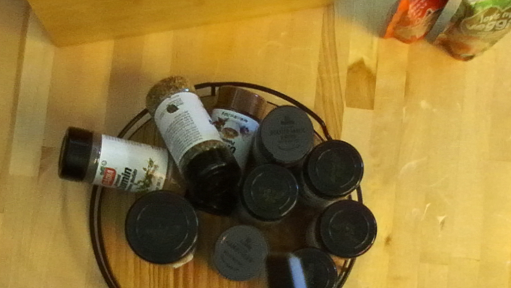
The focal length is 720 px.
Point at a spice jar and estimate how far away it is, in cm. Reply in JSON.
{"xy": [199, 150], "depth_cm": 57.1}
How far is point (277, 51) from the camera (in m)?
0.69
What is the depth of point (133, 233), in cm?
53.1
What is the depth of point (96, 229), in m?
0.66
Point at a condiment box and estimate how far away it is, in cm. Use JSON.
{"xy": [89, 11], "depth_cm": 62.3}
